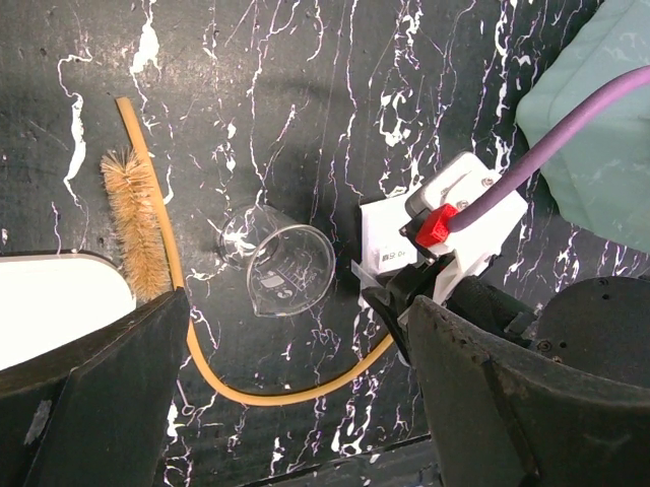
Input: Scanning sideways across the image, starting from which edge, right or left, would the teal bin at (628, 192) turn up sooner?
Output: Right
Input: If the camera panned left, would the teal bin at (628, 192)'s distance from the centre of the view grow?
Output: Yes
